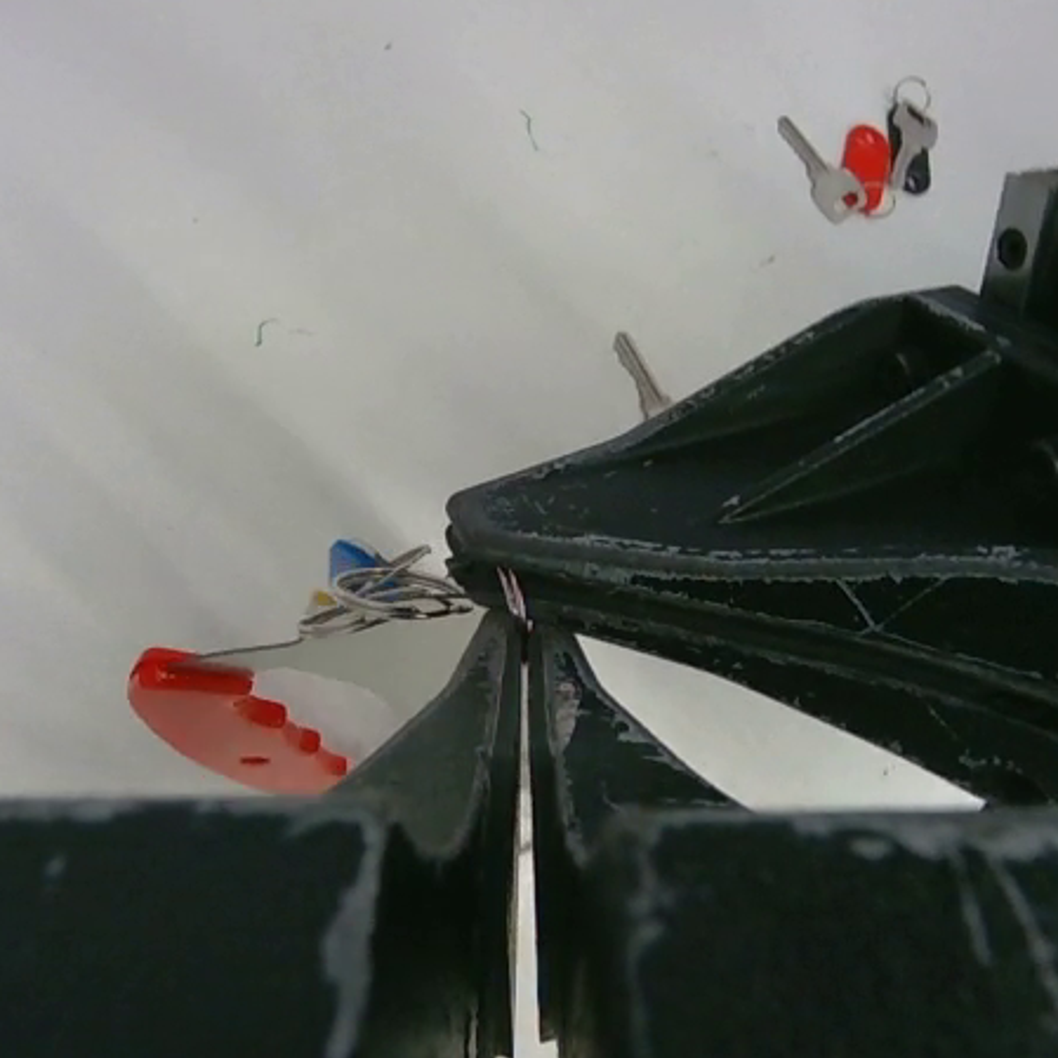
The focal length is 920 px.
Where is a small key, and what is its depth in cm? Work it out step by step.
Position in the image: (837, 192)
Edges: (780, 136), (853, 209)
Apparent size = √((853 − 780)² + (209 − 136)²) = 103 px
Physical size ≈ 4.6 cm
Distance = focal length × physical size / apparent size = 920 × 4.6 / 103 = 41.1 cm
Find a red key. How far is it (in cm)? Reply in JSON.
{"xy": [868, 151], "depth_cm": 41.6}
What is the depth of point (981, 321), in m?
0.130
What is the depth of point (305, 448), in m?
0.281
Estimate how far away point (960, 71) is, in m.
0.468
